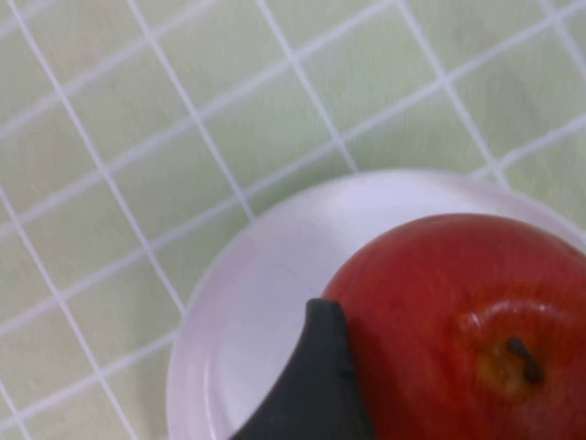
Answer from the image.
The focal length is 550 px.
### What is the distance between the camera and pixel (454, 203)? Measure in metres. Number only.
0.220

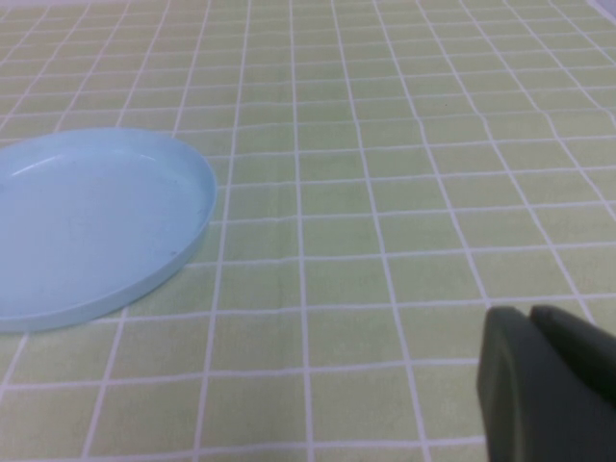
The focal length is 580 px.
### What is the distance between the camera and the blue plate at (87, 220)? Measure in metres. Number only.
0.400

